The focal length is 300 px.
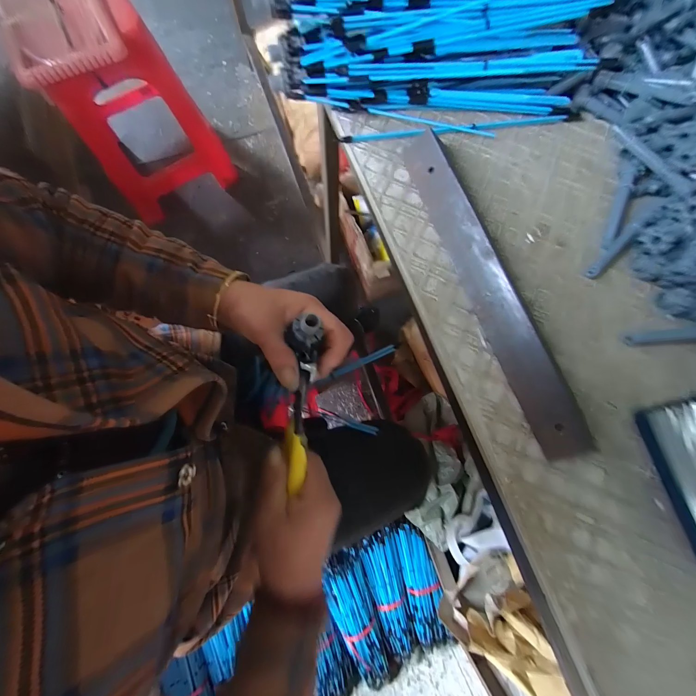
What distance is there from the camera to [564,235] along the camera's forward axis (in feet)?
0.985

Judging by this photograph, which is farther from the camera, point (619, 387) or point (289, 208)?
point (289, 208)

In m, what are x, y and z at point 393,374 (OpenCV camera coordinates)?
(0.153, 0.087, 1.010)

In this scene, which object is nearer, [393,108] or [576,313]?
[576,313]

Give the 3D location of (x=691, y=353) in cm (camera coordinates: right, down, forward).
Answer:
(31.3, 0.5, 27.7)

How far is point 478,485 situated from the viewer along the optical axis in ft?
2.451

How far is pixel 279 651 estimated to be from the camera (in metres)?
0.215

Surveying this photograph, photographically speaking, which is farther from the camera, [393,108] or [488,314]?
[393,108]

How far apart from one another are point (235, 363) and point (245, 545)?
220 millimetres

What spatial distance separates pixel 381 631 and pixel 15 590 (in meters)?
0.962

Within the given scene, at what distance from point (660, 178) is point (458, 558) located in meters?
0.723

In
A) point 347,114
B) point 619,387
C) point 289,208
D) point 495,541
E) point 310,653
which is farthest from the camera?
point 289,208

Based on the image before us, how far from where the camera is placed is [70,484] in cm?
13.7

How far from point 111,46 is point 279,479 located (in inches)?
40.98

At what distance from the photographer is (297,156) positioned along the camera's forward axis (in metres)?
1.046

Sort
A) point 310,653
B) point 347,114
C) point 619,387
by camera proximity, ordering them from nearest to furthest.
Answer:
point 310,653, point 619,387, point 347,114

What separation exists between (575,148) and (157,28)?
5.995 ft

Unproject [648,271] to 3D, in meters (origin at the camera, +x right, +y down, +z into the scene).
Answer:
(0.276, -0.070, 0.279)

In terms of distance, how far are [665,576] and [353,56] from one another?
0.510m

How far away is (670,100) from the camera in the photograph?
296 mm

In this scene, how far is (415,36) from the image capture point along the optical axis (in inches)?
10.84

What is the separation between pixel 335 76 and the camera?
0.949 ft

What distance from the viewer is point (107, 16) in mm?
721
